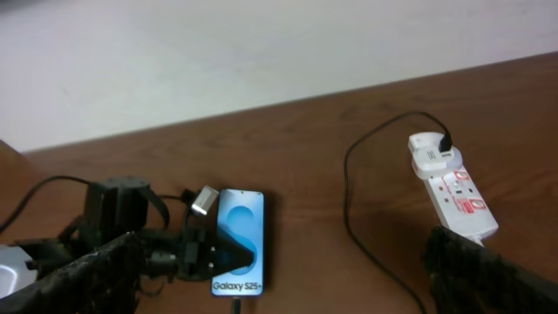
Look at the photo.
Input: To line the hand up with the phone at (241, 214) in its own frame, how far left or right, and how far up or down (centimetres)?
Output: Left: 5.6 cm, down: 19.0 cm
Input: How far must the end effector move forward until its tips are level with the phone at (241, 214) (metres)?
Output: Around 0.285 m
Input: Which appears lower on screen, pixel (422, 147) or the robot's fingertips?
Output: The robot's fingertips
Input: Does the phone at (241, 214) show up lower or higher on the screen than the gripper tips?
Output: Higher
